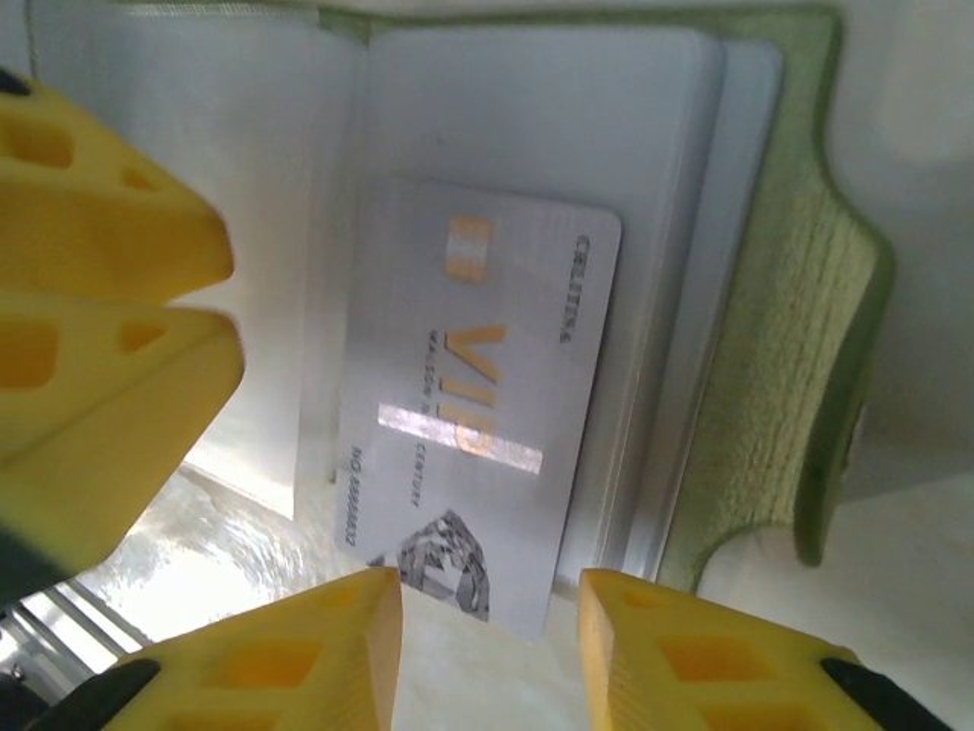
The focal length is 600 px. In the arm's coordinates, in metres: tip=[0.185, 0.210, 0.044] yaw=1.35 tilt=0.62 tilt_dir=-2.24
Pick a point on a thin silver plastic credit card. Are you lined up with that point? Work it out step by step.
Thin silver plastic credit card: at (472, 411)
Going straight down, the gripper lands at: (557, 539)
Error right in the picture ≈ -0.018 m
Error up in the picture ≈ 0.023 m
Picture right, in the arm's axes = (cos(yaw), sin(yaw)) = (cos(1.35), sin(1.35)) = (0.219, 0.976)
Picture up, in the arm's axes = (-sin(yaw), cos(yaw)) = (-0.976, 0.219)
Move = error right × picture right + error up × picture up = -0.018 × (0.219, 0.976) + 0.023 × (-0.976, 0.219) = (-0.026, -0.013) m
Target = tip + move = (0.185, 0.210) + (-0.026, -0.013) = (0.159, 0.197) m
Length of the move = √((-0.026)² + (-0.013)²) = 0.029 m
Lined up (within 0.02 m)? 0.029 ≥ 0.02, so no
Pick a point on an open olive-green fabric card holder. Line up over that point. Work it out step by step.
Open olive-green fabric card holder: at (776, 305)
Going straight down, the gripper lands at: (557, 539)
Error right in the picture ≈ 0.033 m
Error up in the picture ≈ 0.044 m
Picture right, in the arm's axes = (cos(yaw), sin(yaw)) = (cos(1.35), sin(1.35)) = (0.219, 0.976)
Picture up, in the arm's axes = (-sin(yaw), cos(yaw)) = (-0.976, 0.219)
Move = error right × picture right + error up × picture up = 0.033 × (0.219, 0.976) + 0.044 × (-0.976, 0.219) = (-0.036, 0.042) m
Target = tip + move = (0.185, 0.210) + (-0.036, 0.042) = (0.149, 0.252) m
Length of the move = √((-0.036)² + 0.042²) = 0.055 m
Lined up before the move (within 0.02 m)? 0.055 ≥ 0.02, so no
